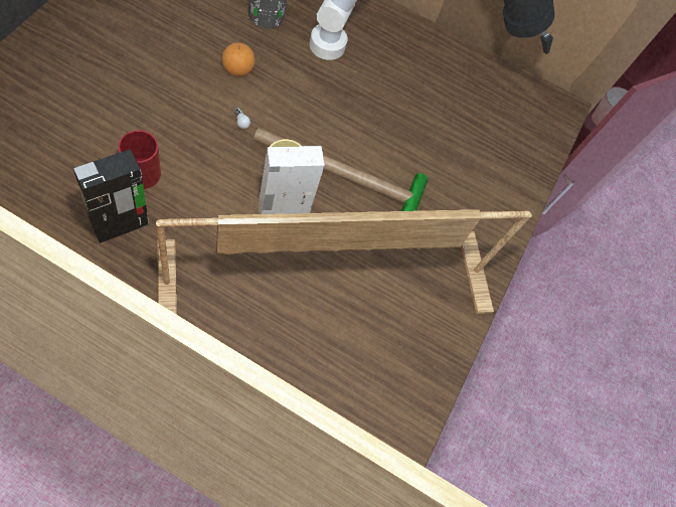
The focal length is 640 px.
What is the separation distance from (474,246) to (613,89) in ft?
3.345

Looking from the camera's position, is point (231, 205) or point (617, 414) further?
point (617, 414)

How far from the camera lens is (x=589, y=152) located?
1.700m

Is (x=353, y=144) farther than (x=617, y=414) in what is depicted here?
No

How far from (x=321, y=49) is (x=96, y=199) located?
601 mm

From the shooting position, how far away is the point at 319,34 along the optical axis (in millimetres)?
1327

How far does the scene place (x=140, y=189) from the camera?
0.997 meters

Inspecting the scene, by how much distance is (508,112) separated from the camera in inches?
54.23

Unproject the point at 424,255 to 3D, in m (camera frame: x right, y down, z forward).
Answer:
(0.156, 0.003, 1.186)

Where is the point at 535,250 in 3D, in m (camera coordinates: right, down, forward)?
(0.678, -0.009, 2.262)

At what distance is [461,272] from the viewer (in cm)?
118.5

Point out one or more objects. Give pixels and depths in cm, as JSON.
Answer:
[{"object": "box", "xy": [290, 179], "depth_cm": 103.0}, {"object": "hammer", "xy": [364, 178], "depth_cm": 120.6}]

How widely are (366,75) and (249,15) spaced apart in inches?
10.97

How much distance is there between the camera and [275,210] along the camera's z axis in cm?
111.5

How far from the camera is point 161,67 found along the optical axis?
4.134 ft

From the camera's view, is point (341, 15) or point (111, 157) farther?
point (341, 15)

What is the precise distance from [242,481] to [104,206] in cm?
52.9

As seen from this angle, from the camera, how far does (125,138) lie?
1081mm
